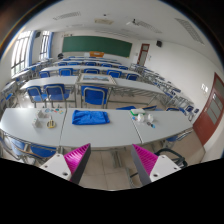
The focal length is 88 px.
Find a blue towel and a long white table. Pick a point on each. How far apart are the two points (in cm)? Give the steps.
Blue towel: pixel (90, 118), depth ≈ 70.0 cm
Long white table: pixel (110, 132), depth ≈ 65.5 cm
Offset across the image ≈ 19.4 cm
Depth offset = 70.0 − 65.5 = 4.5 cm
Straight-line distance = √(offset across the image² + depth offset²) = √(19.4² + 4.5²) = 19.9 cm
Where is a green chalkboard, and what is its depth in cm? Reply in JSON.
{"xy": [97, 44], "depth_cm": 516.9}
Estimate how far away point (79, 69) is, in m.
1.909
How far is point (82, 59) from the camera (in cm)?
312.7
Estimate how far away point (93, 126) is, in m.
0.664
